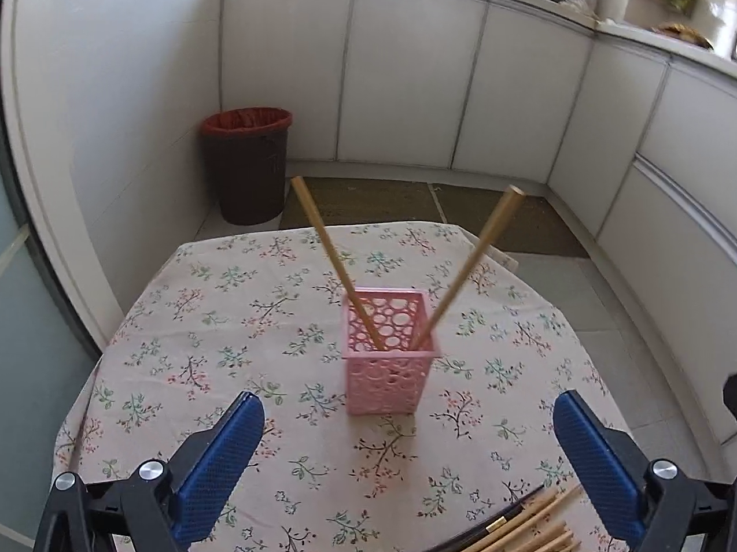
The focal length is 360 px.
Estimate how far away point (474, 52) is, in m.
0.910
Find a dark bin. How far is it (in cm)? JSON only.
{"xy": [242, 141], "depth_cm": 75.5}
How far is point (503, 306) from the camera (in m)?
0.475
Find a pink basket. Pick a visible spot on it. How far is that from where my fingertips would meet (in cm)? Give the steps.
Where the fingertips would meet: pixel (410, 389), depth ≈ 13.1 cm
Pink basket: pixel (380, 384), depth ≈ 29.1 cm
Ahead = object depth - fingertip depth = 29.1 - 13.1 = 16.0 cm
Right of the fingertips ≈ -2.6 cm
Down from the fingertips ≈ 3.8 cm
Straight-line distance = √(ahead² + right² + down²) = √(16.0² + (-2.6)² + 3.8²) = 16.6 cm
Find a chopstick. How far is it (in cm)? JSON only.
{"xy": [328, 248], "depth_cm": 29.1}
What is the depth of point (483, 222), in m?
1.143
